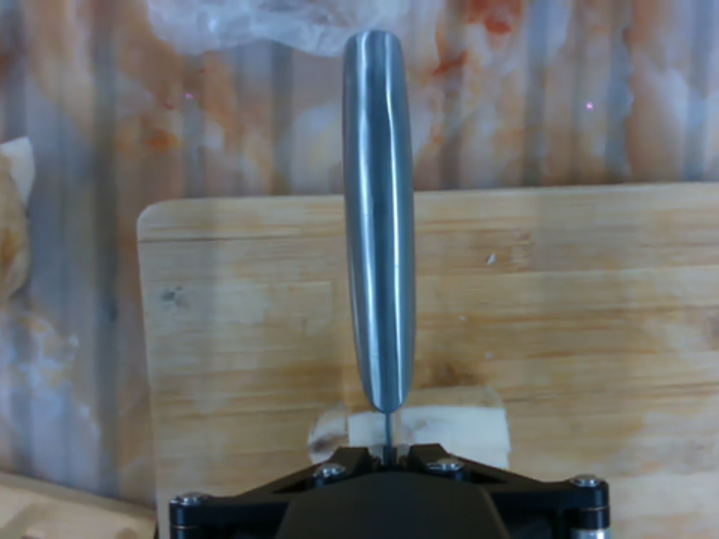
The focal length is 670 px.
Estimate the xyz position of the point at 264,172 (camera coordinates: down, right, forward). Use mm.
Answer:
(-46, -45, 323)

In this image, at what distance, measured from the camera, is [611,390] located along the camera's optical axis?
31.5 centimetres

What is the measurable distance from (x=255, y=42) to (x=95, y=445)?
206 mm

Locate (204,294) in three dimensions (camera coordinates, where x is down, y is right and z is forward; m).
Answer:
(0.011, -0.070, 0.311)

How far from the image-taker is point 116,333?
0.329m

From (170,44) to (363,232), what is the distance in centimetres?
18.6

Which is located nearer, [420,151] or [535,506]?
[535,506]

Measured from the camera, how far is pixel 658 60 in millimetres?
320

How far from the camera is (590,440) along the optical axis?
0.317 m

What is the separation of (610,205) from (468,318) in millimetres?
84

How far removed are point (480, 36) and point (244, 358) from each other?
186 mm

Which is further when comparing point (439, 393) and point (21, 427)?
point (21, 427)

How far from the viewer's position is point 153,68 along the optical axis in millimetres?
318

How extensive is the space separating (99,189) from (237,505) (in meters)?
0.236

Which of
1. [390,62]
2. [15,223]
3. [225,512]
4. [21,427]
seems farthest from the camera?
[21,427]

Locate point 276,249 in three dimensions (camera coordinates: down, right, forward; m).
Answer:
(-0.009, -0.038, 0.309)

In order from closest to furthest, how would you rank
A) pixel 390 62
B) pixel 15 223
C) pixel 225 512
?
pixel 225 512 < pixel 390 62 < pixel 15 223

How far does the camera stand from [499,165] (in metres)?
0.324

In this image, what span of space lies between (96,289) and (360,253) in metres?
0.205

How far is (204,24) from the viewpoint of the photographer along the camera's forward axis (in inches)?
11.55

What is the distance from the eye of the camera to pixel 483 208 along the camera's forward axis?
0.308 meters

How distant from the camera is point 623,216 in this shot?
0.309 m
